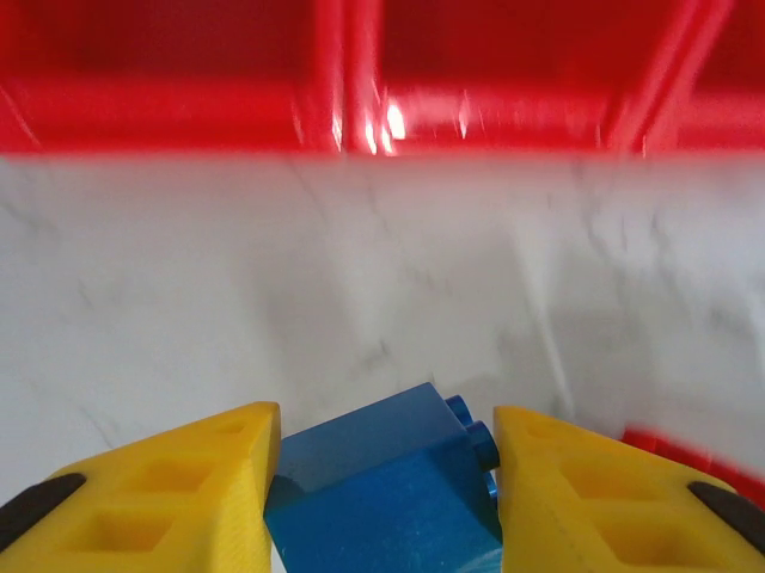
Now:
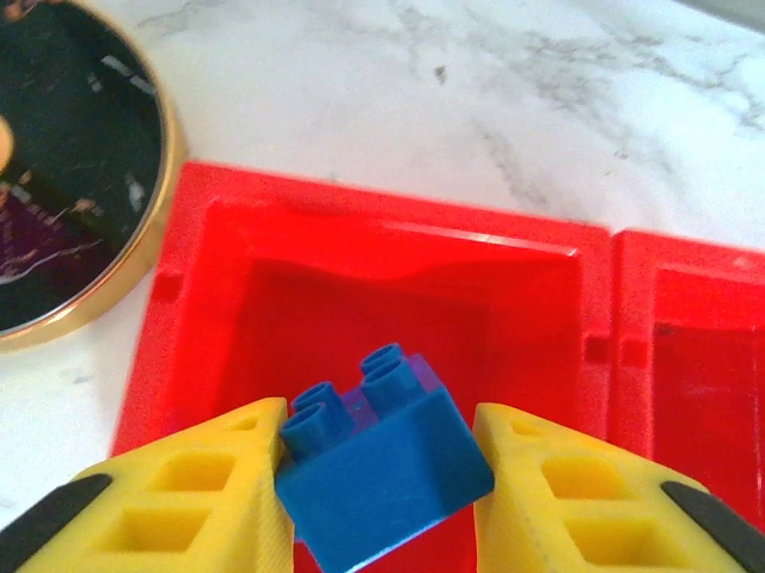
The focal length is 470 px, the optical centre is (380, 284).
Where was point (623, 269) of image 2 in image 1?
out of view
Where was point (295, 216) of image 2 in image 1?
out of view
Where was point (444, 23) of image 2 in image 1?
out of view
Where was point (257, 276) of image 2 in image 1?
out of view
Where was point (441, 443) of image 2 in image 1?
moved
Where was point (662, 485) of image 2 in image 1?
on the gripper
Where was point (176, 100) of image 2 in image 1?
out of view
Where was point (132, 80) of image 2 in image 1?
out of view
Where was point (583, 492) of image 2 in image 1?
on the gripper
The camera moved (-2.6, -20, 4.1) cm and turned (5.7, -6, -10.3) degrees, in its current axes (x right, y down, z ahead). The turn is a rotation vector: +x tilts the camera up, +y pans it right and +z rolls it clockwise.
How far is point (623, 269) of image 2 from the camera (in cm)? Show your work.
Same point in image 1: out of view, so can't triangulate
Depth by eye ≈ 12.7 cm
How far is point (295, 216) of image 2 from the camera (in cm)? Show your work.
Same point in image 1: out of view, so can't triangulate
Depth by eye ≈ 12.8 cm
